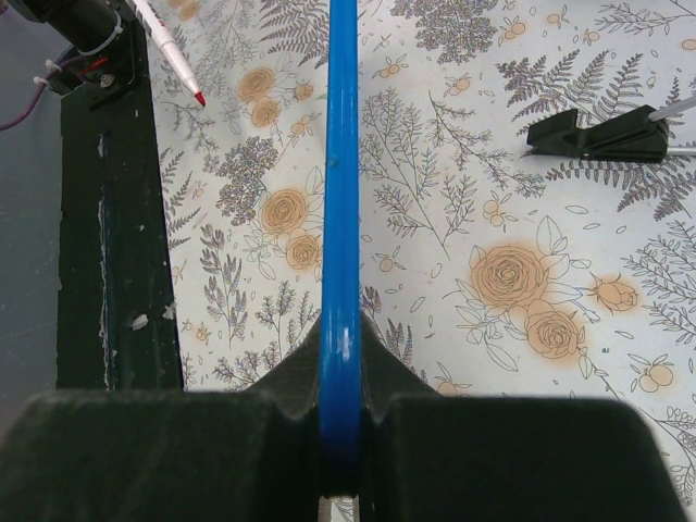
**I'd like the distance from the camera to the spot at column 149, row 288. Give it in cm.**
35.2cm

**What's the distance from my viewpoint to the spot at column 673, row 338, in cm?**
21.4cm

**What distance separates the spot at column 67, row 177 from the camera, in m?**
0.449m

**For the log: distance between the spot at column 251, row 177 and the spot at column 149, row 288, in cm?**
12.5cm

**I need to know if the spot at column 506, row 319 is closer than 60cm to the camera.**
yes

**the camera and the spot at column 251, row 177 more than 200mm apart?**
yes

